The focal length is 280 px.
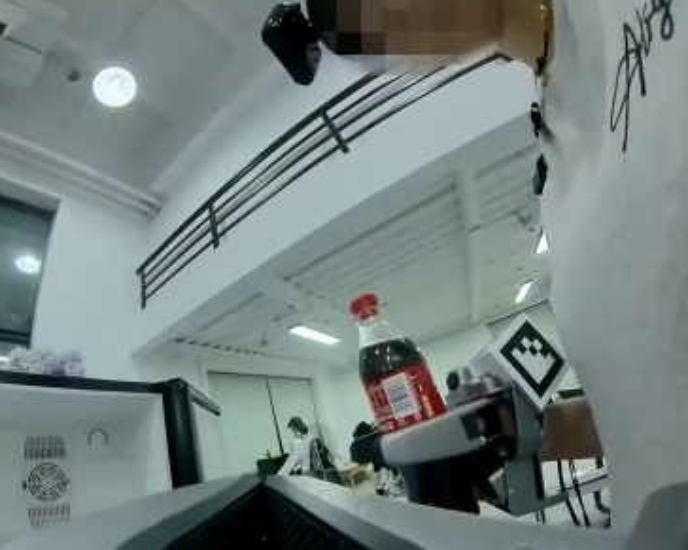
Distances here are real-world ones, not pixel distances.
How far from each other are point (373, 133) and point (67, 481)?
269.4cm

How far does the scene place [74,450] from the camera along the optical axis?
0.353m

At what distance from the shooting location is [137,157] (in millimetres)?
3478

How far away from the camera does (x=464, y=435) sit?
0.626 feet

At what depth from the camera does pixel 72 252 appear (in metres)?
2.551

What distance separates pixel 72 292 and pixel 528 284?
6743 millimetres

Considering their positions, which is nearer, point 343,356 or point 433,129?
point 433,129

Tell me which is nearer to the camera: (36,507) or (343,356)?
(36,507)

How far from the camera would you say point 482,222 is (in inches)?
113.14

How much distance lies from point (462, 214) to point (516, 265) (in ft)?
6.220

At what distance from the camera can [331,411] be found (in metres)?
5.663

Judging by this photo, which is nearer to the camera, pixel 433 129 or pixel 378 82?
pixel 433 129

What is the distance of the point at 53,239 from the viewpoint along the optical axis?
239.2 centimetres

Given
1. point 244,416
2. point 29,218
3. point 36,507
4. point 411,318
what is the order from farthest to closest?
1. point 411,318
2. point 244,416
3. point 29,218
4. point 36,507

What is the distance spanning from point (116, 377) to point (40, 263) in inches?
70.63

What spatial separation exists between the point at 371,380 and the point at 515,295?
5.923m

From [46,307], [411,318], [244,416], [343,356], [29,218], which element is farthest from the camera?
[343,356]

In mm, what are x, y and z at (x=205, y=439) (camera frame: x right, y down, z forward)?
(-289, 352, 495)

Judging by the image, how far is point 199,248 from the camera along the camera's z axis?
2.907 metres

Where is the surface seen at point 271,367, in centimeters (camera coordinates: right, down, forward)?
(-128.5, 166.9, 487.5)

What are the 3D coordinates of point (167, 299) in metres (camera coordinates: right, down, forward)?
(-1.952, 0.212, 2.794)

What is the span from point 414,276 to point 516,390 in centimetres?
357.4

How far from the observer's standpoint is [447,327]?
19.737 feet
